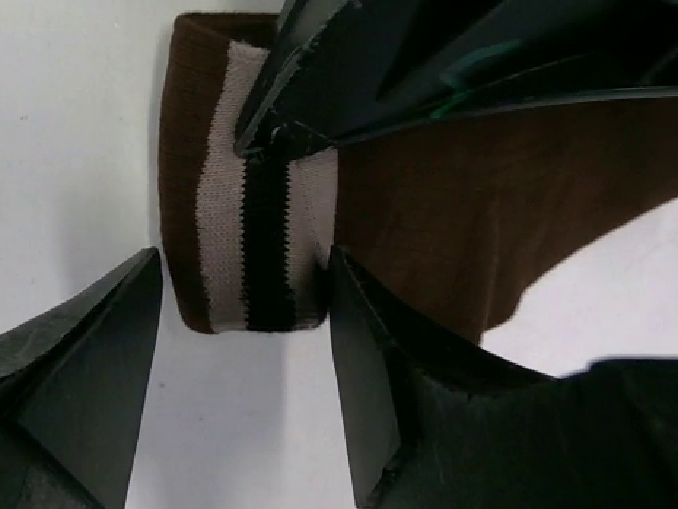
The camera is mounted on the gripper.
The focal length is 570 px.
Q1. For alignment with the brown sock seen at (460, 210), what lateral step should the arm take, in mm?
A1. 65 mm right.

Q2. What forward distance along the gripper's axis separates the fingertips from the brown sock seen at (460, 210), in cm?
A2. 2.6 cm.

